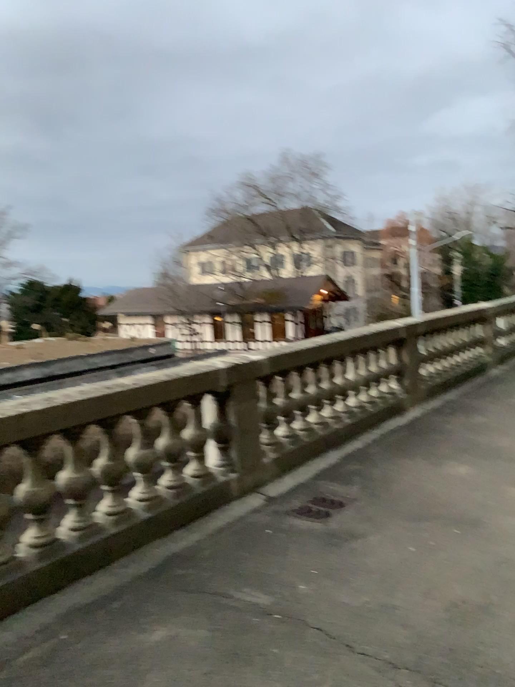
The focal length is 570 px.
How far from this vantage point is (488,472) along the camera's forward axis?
4590 millimetres

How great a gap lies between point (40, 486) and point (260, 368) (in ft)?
6.43

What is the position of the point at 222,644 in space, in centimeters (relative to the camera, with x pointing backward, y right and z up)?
(-260, -15, -141)

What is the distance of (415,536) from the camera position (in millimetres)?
3531

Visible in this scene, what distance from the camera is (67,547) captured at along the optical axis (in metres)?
3.30

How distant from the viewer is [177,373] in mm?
3932

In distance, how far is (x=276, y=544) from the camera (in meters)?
3.62

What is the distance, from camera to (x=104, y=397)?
3412 millimetres

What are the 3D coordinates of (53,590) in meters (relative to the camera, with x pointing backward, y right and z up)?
(-3.18, -1.14, -1.42)

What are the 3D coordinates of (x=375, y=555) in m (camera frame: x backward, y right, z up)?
(-3.32, 0.70, -1.28)

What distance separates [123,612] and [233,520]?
1.24m

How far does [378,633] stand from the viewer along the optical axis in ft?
8.39

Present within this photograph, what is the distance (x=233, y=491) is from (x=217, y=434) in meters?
0.48

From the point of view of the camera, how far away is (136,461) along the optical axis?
369 cm

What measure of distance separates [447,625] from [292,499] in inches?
78.2

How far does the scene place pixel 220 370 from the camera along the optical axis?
422 cm

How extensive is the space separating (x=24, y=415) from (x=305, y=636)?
180cm
